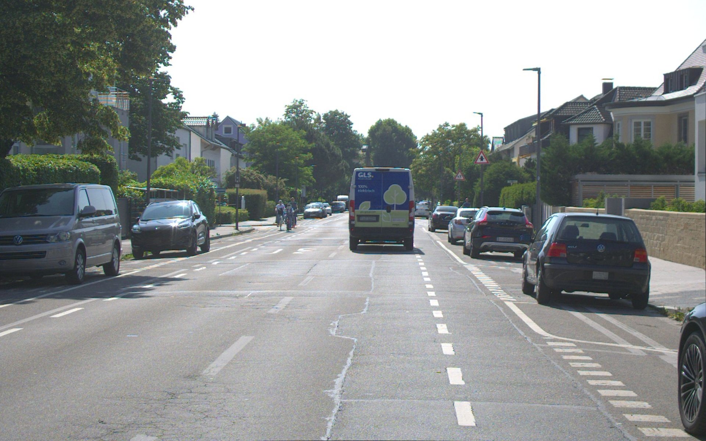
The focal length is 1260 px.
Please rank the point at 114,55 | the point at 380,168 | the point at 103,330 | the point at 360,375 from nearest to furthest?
the point at 360,375 → the point at 103,330 → the point at 114,55 → the point at 380,168

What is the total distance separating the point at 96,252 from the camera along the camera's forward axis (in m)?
24.2

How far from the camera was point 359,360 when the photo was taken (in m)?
11.9

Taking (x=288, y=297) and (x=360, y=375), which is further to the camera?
(x=288, y=297)

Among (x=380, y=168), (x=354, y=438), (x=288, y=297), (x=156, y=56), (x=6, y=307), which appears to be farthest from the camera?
(x=380, y=168)

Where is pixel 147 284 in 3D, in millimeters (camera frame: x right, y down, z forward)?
(-3637, 1226, 22587)

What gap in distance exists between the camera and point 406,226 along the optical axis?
3823cm

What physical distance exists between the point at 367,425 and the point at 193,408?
1.46 meters

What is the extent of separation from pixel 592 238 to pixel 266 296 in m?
5.17

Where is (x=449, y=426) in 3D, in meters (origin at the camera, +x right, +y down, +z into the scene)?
(0.67, 1.41, 8.50)

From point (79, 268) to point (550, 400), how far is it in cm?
1505

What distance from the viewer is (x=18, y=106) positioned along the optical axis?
2930cm

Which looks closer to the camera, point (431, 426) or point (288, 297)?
point (431, 426)

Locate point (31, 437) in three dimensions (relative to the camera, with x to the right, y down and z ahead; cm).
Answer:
(-205, 141, 808)

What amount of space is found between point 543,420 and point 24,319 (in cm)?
880

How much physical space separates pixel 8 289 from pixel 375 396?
1301 centimetres

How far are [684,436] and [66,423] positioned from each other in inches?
164

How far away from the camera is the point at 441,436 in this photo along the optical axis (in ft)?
27.0

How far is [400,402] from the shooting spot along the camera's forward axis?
9.47m

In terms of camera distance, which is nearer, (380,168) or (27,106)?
(27,106)

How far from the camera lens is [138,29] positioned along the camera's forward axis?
93.2 ft

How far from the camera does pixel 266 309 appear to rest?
17.2m

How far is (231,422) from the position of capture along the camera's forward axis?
8688mm
